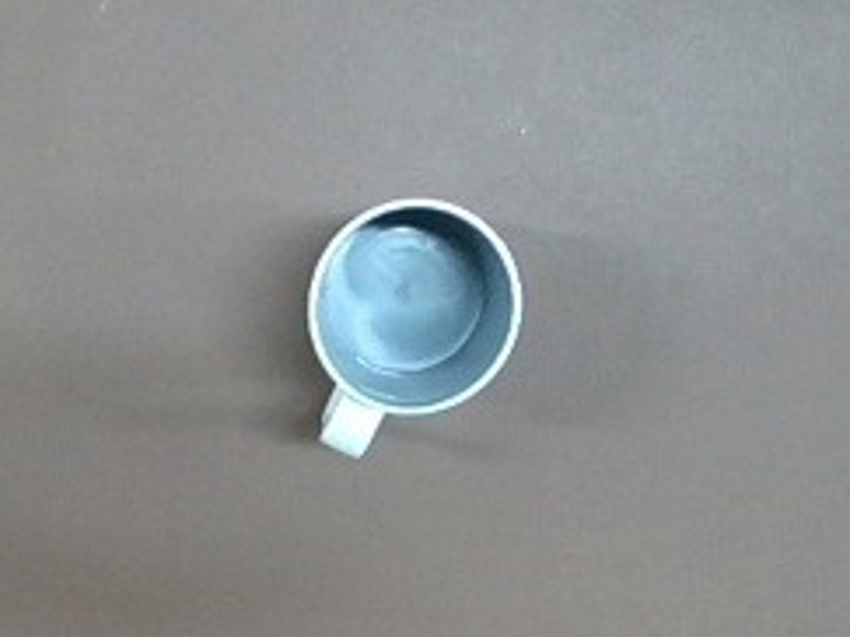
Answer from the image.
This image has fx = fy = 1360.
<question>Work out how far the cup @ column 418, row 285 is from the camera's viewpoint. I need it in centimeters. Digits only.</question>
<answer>61.1</answer>
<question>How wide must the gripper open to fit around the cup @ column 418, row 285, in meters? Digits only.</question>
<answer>0.091</answer>
